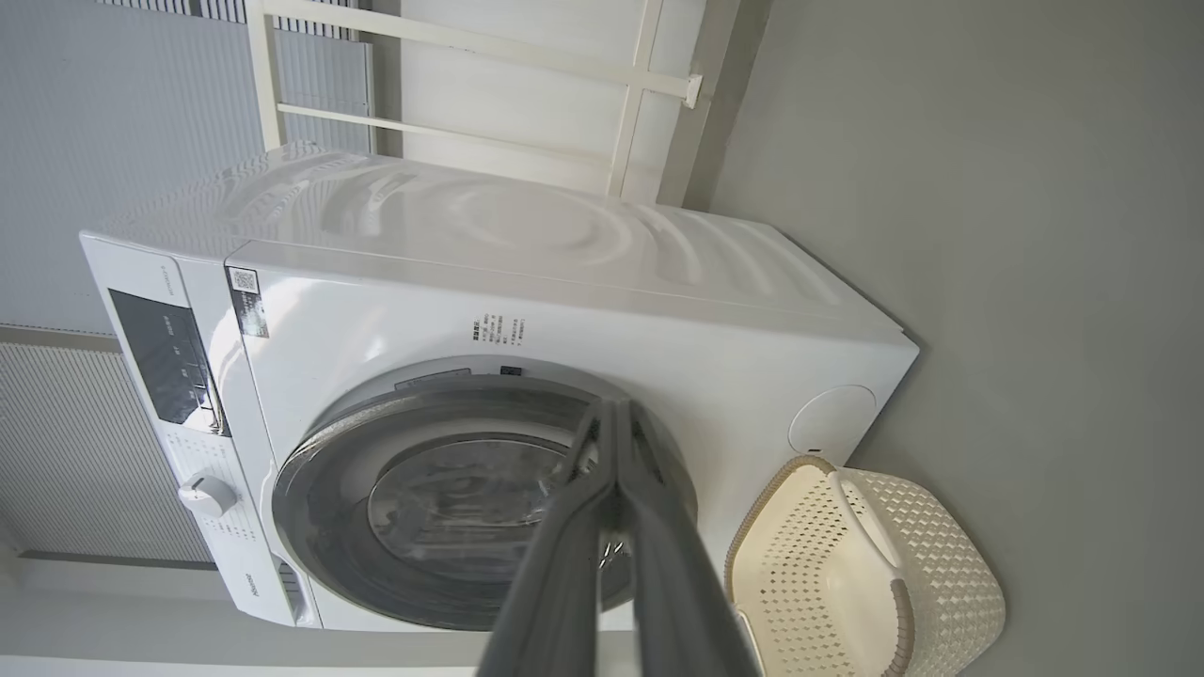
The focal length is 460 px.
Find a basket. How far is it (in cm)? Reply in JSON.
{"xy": [863, 589], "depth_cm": 56.5}
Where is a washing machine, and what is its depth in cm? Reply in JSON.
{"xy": [387, 313], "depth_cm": 39.2}
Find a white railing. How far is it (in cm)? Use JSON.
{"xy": [520, 53], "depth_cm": 95.7}
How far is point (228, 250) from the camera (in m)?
0.368
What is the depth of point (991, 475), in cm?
41.0
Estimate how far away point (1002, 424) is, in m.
0.405
